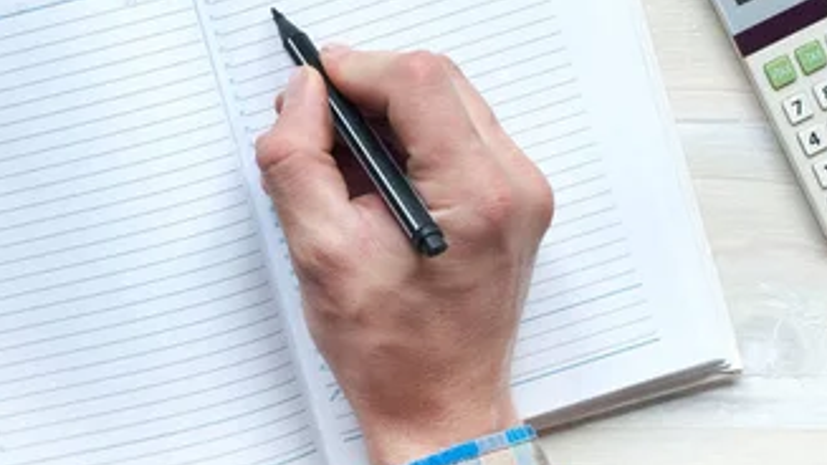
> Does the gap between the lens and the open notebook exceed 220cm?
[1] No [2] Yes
1
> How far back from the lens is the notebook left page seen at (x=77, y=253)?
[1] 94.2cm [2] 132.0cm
1
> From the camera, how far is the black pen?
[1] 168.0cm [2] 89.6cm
2
